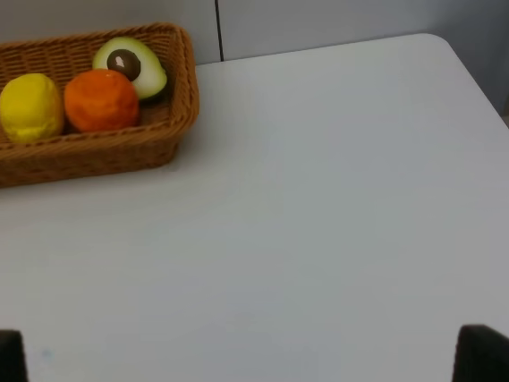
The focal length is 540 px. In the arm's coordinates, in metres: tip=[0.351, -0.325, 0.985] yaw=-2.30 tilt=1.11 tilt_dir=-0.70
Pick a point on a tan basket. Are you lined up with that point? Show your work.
Tan basket: pixel (57, 161)
Going straight down, the gripper lands: below the image
Offset right in the image ≈ -0.175 m
Offset up in the image ≈ 0.322 m
Image right, in the arm's axes = (cos(yaw), sin(yaw)) = (cos(-2.30), sin(-2.30)) = (-0.666, -0.746)
Image up, in the arm's axes = (-sin(yaw), cos(yaw)) = (0.746, -0.666)
Move = offset right * image right + offset up * image up = -0.175 * (-0.666, -0.746) + 0.322 * (0.746, -0.666) = (0.357, -0.084) m
Goal = tip + move = (0.351, -0.325) + (0.357, -0.084) = (0.708, -0.409) m
Distance to move = sqrt(0.357^2 + (-0.084)^2) = 0.367 m
Lined up (within 0.02 m)? 0.367 >= 0.02, so no
